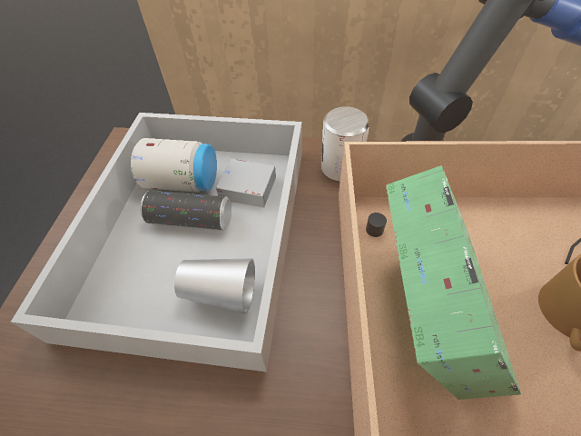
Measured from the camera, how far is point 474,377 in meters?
0.349

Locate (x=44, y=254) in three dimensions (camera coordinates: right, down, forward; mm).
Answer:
(-389, 58, 573)

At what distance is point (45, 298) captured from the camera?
1.524ft

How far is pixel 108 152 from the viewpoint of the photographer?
716mm

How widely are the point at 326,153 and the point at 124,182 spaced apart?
0.347 m

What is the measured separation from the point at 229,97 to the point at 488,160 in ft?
2.334

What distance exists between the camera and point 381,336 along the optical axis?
47.5 centimetres

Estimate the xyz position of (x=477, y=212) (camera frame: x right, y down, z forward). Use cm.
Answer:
(30.5, -1.0, 59.4)

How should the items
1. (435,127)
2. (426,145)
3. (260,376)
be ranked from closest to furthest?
(260,376), (426,145), (435,127)

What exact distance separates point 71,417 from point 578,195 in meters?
0.806

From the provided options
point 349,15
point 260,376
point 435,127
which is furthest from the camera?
point 349,15

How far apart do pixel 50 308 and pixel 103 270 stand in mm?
90

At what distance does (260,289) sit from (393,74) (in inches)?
26.49

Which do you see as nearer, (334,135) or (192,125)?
(334,135)

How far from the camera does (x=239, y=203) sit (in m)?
0.621

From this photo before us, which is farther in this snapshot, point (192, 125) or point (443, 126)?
point (192, 125)

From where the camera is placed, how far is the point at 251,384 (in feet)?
1.468

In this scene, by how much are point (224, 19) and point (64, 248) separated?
0.637 metres

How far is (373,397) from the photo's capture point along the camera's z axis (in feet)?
1.068

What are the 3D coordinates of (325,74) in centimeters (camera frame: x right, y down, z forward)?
(8.9, -36.8, 92.8)

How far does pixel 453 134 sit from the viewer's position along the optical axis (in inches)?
40.63

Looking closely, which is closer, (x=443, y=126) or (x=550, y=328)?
(x=550, y=328)

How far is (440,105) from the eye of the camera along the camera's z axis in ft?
1.778
